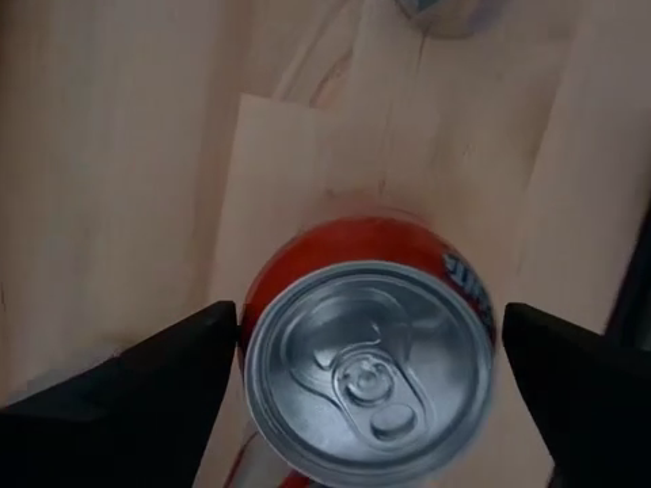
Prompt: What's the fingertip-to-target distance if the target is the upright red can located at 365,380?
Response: About 18 mm straight-line.

